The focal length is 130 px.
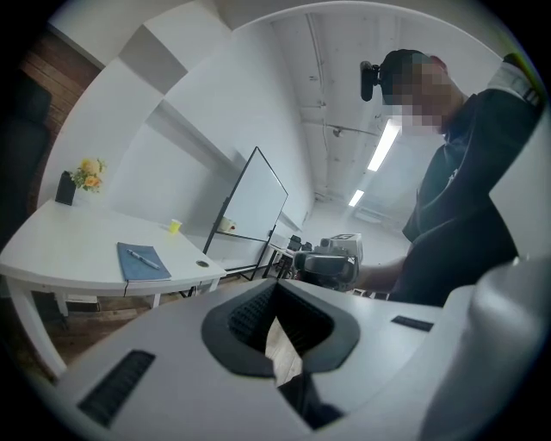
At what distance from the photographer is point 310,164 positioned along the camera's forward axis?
347.3 cm

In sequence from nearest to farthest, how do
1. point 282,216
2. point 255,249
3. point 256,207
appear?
point 256,207 → point 255,249 → point 282,216

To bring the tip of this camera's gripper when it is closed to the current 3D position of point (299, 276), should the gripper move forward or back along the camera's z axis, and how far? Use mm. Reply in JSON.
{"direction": "forward", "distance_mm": 109}

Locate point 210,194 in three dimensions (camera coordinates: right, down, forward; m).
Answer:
(-0.667, -0.239, 1.250)

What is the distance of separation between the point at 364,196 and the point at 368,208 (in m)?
0.536

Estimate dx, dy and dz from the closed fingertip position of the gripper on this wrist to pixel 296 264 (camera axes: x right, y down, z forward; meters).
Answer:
(0.026, 0.022, 0.087)

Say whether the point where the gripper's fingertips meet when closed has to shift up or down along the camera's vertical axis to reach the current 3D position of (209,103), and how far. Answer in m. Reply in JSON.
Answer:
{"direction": "up", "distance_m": 0.912}

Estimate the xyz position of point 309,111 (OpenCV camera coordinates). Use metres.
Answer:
(0.598, -1.840, 1.845)

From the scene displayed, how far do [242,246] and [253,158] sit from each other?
145.1 centimetres

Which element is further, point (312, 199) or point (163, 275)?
point (312, 199)

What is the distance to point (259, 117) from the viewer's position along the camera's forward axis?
1.247 meters

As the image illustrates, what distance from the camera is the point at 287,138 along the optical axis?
6.347 feet

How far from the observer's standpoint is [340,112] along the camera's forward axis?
172.1cm

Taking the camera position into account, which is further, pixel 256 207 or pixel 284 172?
pixel 284 172

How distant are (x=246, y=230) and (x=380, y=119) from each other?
8.664 ft

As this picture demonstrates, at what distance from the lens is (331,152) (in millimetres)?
2932

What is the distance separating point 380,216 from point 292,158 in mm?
4404

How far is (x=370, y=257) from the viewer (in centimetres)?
412.6

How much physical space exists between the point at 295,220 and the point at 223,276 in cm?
346.8

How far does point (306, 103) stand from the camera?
173.5cm

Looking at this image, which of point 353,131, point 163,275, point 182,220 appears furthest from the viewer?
point 353,131

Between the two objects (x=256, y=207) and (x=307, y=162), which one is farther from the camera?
(x=307, y=162)

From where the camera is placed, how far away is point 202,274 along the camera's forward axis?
0.480 m

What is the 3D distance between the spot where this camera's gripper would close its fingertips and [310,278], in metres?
0.134

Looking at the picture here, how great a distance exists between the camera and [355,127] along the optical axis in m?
1.852

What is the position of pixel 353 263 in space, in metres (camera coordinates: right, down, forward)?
(0.152, 0.091, 0.222)

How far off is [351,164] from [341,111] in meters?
1.676
